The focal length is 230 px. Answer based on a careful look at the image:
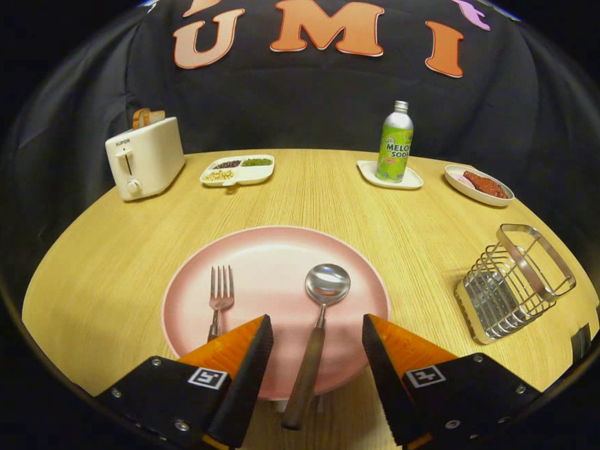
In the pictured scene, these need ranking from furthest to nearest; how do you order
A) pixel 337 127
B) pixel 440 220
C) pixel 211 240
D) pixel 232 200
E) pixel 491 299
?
pixel 337 127 > pixel 232 200 > pixel 440 220 > pixel 211 240 > pixel 491 299

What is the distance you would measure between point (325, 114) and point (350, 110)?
0.259 feet

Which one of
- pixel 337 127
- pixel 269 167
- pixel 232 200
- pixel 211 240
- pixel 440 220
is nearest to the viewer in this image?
pixel 211 240

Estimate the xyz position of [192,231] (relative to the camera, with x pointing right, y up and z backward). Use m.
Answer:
(-0.156, -0.010, -0.301)

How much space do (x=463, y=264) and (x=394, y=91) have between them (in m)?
0.629

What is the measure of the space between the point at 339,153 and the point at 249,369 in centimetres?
63.4

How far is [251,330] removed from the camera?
4.96 inches

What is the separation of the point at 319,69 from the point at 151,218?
25.14 inches

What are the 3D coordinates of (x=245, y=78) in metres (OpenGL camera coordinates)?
(-0.186, 0.538, -0.560)

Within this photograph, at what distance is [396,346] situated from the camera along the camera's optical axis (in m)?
0.094

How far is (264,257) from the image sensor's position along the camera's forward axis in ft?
0.805

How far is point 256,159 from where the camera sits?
1.720 feet

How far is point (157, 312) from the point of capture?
0.594 ft

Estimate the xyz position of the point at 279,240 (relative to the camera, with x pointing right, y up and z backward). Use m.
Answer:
(-0.024, -0.021, -0.260)

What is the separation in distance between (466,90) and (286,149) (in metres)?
0.690

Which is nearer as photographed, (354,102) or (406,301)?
(406,301)

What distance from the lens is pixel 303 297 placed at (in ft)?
0.669

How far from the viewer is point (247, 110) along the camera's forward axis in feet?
2.101

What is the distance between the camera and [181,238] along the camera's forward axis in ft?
0.935

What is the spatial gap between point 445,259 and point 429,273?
0.042m

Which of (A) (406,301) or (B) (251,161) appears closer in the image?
(A) (406,301)

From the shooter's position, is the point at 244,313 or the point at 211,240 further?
the point at 211,240

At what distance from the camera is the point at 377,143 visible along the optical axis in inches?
26.03
